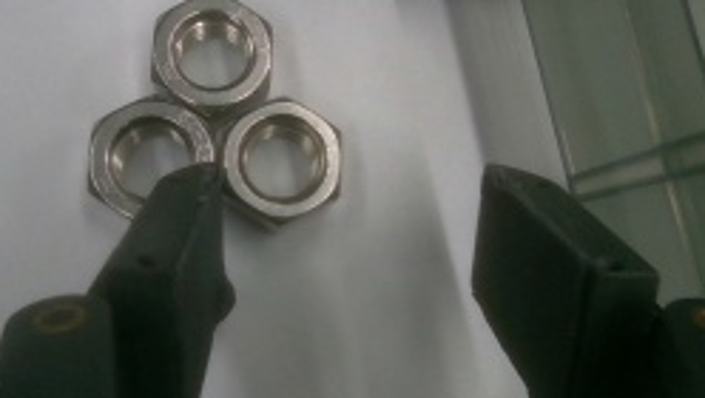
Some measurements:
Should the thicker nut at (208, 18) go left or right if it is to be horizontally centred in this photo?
Right.
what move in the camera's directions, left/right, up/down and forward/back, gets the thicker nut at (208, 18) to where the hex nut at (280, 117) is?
0.013 metres to the right, then 0.018 metres down, then 0.001 metres back.
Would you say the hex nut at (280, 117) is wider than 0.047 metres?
No.
